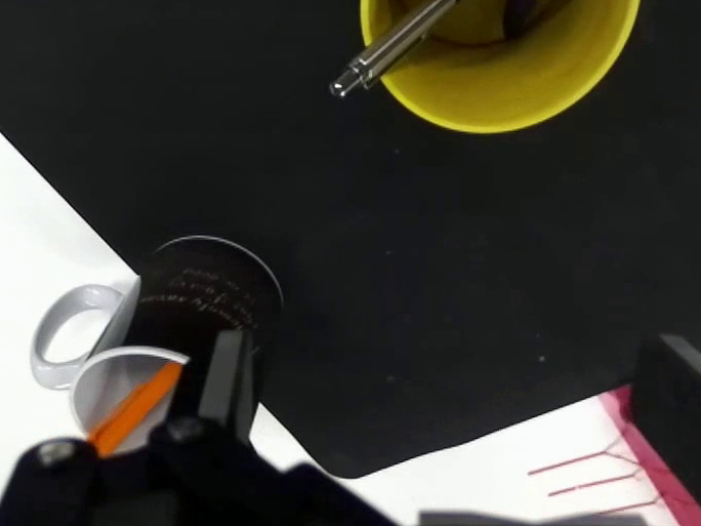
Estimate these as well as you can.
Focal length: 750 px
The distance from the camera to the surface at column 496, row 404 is 45 centimetres.
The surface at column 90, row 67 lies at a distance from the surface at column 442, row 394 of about 27 centimetres.
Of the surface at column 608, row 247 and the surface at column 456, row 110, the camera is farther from the surface at column 608, row 247.
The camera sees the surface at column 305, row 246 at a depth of 40 centimetres.
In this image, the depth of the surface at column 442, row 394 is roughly 45 centimetres.
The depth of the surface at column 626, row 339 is 41 centimetres.
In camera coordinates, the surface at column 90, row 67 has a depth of 36 centimetres.
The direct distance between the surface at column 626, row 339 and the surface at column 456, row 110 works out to 21 centimetres.
